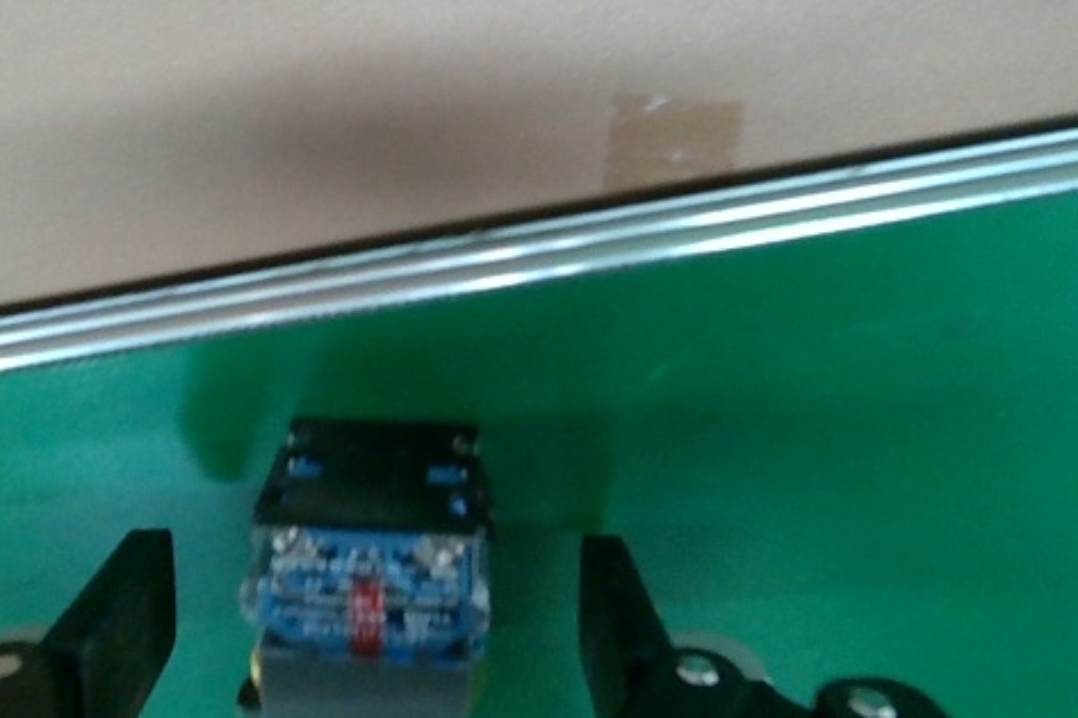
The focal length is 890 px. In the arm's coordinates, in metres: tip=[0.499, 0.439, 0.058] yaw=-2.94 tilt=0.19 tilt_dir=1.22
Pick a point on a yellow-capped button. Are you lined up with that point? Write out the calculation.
Yellow-capped button: pixel (370, 577)
Where the gripper would land: (383, 573)
Gap right in the image ≈ 0.004 m
Gap up in the image ≈ 0.026 m
Image right, in the arm's axes = (cos(yaw), sin(yaw)) = (cos(-2.94), sin(-2.94)) = (-0.980, -0.200)
Image up, in the arm's axes = (-sin(yaw), cos(yaw)) = (0.200, -0.980)
Move = gap right × image right + gap up × image up = 0.004 × (-0.980, -0.200) + 0.026 × (0.200, -0.980) = (0.001, -0.026) m
Target = tip + move = (0.499, 0.439) + (0.001, -0.026) = (0.500, 0.413) m
Length of the move = √(0.001² + (-0.026)²) = 0.026 m
Lined up (within 0.02 m)? 0.026 ≥ 0.02, so no
